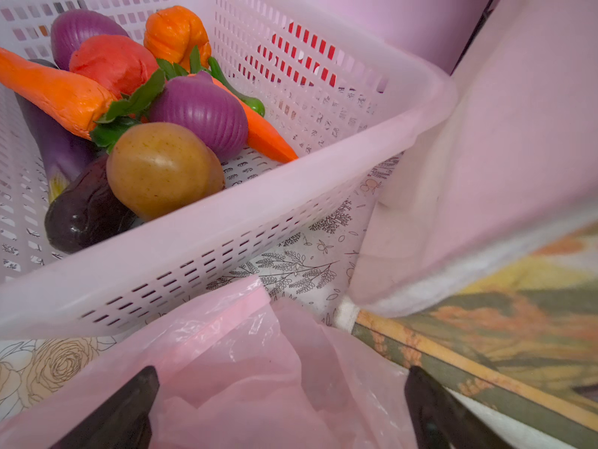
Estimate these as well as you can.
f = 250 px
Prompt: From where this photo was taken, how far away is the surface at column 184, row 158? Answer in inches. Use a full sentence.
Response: The distance from the camera to the surface at column 184, row 158 is 5.2 inches.

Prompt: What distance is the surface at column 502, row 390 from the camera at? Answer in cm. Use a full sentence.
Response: The distance between the lens and the surface at column 502, row 390 is 15.2 centimeters.

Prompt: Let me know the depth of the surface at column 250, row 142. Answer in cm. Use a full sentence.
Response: The estimated depth of the surface at column 250, row 142 from the camera is 24.1 centimeters.

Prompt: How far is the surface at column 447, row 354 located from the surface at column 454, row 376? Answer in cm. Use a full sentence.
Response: In the real scene, the surface at column 447, row 354 and the surface at column 454, row 376 are separated by 1.2 centimeters, point to point.

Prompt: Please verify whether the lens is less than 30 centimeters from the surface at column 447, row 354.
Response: yes

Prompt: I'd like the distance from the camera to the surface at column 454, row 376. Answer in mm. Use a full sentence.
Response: From the viewpoint of this photo, the surface at column 454, row 376 is 153 millimeters away.

